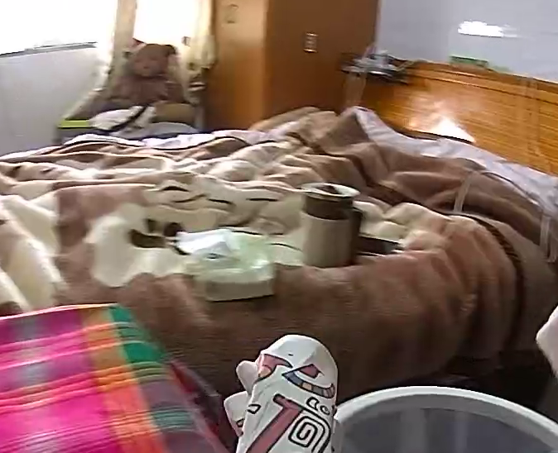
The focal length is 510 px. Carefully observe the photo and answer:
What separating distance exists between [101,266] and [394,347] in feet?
1.45

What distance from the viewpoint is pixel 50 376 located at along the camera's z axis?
366 mm

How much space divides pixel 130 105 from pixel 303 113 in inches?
37.60

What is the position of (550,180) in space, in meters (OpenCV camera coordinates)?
(0.627, -0.139, 1.077)

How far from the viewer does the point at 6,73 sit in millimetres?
2324

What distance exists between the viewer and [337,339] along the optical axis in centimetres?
66.8

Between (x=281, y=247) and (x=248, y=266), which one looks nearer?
(x=248, y=266)

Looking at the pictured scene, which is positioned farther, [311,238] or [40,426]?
[311,238]

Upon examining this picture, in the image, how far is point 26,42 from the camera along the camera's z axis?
7.656ft

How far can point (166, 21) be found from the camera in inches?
99.70

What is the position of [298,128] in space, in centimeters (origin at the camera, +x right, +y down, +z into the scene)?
(6.6, -35.1, 179.1)

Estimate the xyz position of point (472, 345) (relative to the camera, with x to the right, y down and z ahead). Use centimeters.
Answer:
(33.2, 19.4, 81.0)

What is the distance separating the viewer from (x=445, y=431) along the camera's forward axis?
37.4 cm

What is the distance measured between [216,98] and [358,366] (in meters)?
2.17

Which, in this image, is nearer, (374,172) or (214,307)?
(214,307)

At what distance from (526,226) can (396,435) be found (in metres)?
0.72

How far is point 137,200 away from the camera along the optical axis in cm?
89.7

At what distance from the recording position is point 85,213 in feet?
2.84

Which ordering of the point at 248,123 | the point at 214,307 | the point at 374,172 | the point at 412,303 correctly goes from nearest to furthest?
the point at 214,307, the point at 412,303, the point at 374,172, the point at 248,123

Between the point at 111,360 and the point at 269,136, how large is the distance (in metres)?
1.56

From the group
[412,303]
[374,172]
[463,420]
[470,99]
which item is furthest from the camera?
[470,99]

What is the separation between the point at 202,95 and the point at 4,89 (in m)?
1.07

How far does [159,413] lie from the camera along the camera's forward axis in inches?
13.17
